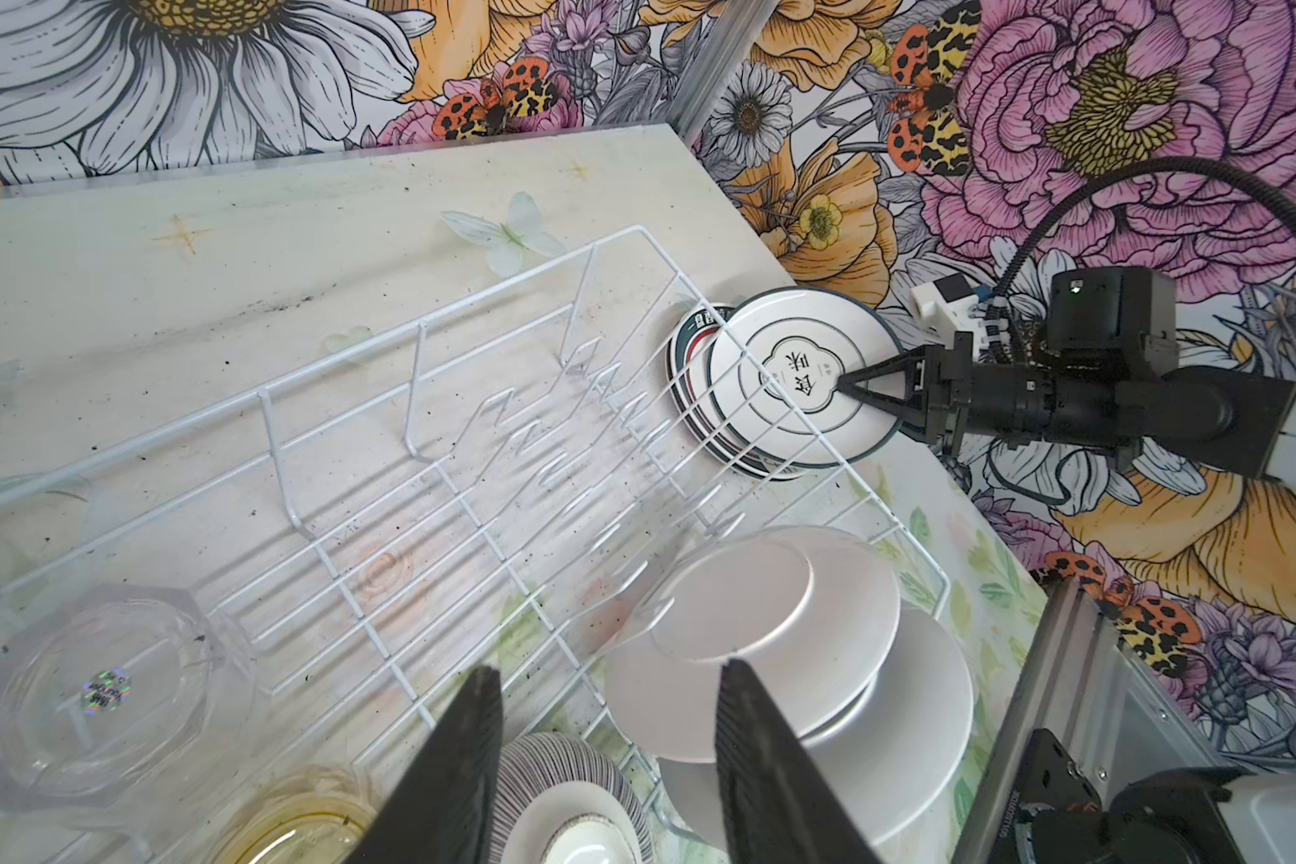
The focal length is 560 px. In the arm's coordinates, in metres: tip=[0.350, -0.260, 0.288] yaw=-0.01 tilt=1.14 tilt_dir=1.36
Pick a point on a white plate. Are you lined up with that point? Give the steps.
White plate: pixel (888, 762)
Where the gripper would land, going straight down: (404, 783)
Error right in the picture ≈ 0.199 m
Error up in the picture ≈ 0.003 m
Picture right, in the arm's axes = (cos(yaw), sin(yaw)) = (cos(-0.01), sin(-0.01)) = (1.000, -0.010)
Picture up, in the arm's axes = (-sin(yaw), cos(yaw)) = (0.010, 1.000)
Move = error right × picture right + error up × picture up = 0.199 × (1.000, -0.010) + 0.003 × (0.010, 1.000) = (0.199, 0.001) m
New position = tip + move = (0.350, -0.260) + (0.199, 0.001) = (0.549, -0.259) m
Distance to move = √(0.199² + 0.001²) = 0.199 m
Lined up (within 0.02 m)? 0.199 ≥ 0.02, so no
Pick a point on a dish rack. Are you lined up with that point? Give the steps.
Dish rack: pixel (426, 511)
Where the gripper would land, going straight down: (404, 783)
Error right in the picture ≈ -0.014 m (measured parallel to the ground, though from here the point appears right of the landing spot)
Error up in the picture ≈ 0.142 m
Picture right, in the arm's axes = (cos(yaw), sin(yaw)) = (cos(-0.01), sin(-0.01)) = (1.000, -0.010)
Picture up, in the arm's axes = (-sin(yaw), cos(yaw)) = (0.010, 1.000)
Move = error right × picture right + error up × picture up = -0.014 × (1.000, -0.010) + 0.142 × (0.010, 1.000) = (-0.013, 0.142) m
New position = tip + move = (0.350, -0.260) + (-0.013, 0.142) = (0.337, -0.118) m
Distance to move = √((-0.013)² + 0.142²) = 0.143 m
Lined up (within 0.02 m)? 0.143 ≥ 0.02, so no
